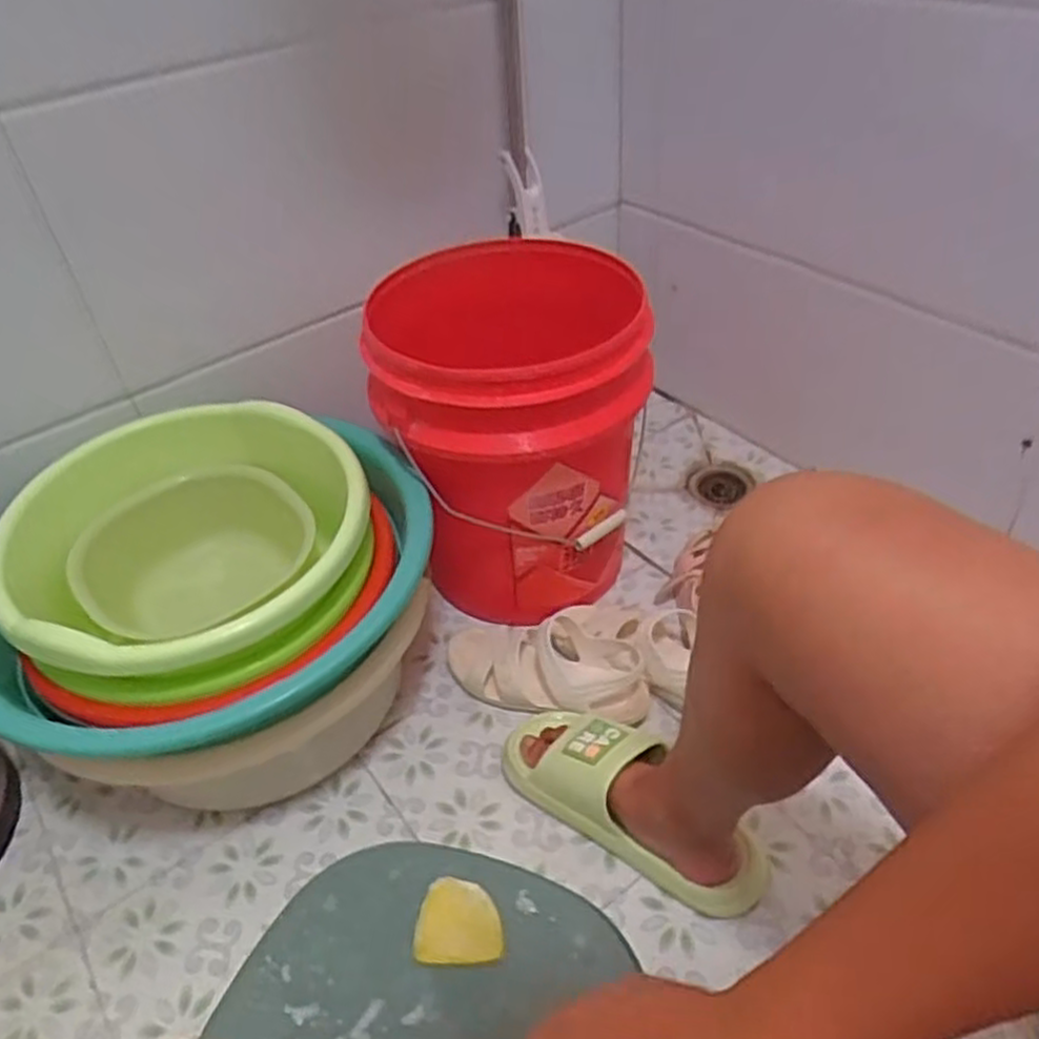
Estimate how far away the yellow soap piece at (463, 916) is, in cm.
46.9
